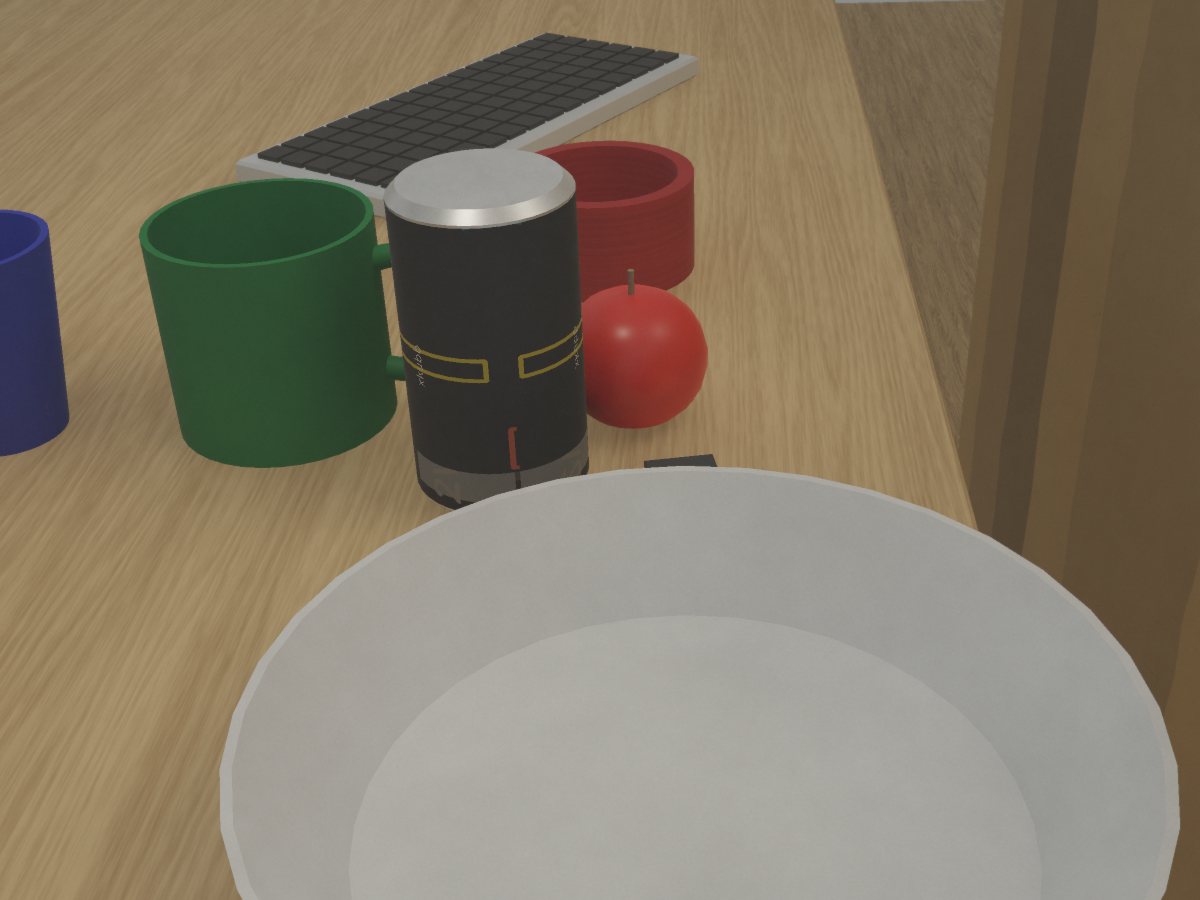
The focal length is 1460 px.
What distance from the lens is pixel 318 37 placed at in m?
1.11

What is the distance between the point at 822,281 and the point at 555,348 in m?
0.24

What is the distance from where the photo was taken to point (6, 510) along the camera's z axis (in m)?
0.56

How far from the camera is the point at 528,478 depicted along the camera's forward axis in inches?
20.72

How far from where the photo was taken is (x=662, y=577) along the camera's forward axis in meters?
0.48

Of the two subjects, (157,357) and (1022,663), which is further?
(157,357)

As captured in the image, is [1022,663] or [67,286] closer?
[1022,663]

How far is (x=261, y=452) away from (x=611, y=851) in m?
0.25

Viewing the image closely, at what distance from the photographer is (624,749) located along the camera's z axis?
1.397ft

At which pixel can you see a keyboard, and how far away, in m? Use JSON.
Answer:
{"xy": [478, 112], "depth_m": 0.890}

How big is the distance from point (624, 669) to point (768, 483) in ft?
0.25

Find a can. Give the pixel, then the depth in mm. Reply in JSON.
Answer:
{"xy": [489, 321], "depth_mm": 491}

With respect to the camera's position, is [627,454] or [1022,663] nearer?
[1022,663]

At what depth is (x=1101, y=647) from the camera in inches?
15.61

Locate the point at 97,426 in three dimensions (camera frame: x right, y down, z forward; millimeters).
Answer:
(-210, -10, 609)

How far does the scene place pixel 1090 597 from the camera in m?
1.14

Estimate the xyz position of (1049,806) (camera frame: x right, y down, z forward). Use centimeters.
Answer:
(12.1, 9.6, 39.2)

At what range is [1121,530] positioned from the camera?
3.445ft

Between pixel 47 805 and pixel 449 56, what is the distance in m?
0.74
